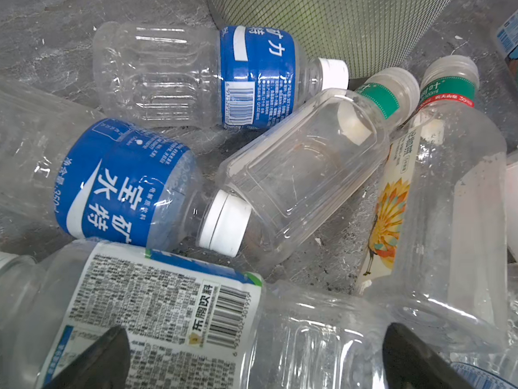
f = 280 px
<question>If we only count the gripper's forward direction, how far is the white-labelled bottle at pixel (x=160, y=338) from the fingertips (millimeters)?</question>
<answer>10 millimeters.</answer>
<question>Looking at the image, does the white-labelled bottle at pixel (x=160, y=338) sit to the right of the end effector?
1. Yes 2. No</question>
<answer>2. No</answer>
